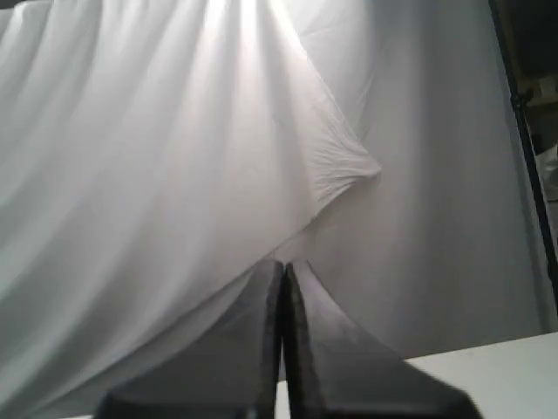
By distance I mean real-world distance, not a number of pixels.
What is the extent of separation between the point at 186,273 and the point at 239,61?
58.5 cm

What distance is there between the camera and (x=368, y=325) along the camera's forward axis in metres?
1.187

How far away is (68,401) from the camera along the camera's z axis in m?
1.234

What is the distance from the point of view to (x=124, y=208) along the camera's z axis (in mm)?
1183

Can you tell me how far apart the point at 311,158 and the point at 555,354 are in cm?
68.2

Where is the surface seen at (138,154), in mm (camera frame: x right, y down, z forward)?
(-380, -102, 1174)

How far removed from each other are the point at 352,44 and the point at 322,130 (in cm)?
22.4

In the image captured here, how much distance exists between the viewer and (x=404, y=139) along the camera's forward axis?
111.1cm

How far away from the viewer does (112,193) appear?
118.6 centimetres

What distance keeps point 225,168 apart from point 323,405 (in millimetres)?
1115

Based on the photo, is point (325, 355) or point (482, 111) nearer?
point (325, 355)

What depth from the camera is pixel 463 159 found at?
107.4 cm

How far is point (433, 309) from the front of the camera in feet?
3.735

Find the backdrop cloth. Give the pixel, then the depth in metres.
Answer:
[173, 131], 1.161 metres

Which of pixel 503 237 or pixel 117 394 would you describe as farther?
pixel 503 237

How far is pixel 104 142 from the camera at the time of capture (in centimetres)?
119.3

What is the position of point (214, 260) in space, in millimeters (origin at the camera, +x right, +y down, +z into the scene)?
(-173, 187, 1180)

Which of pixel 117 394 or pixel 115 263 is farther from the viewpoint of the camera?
pixel 115 263
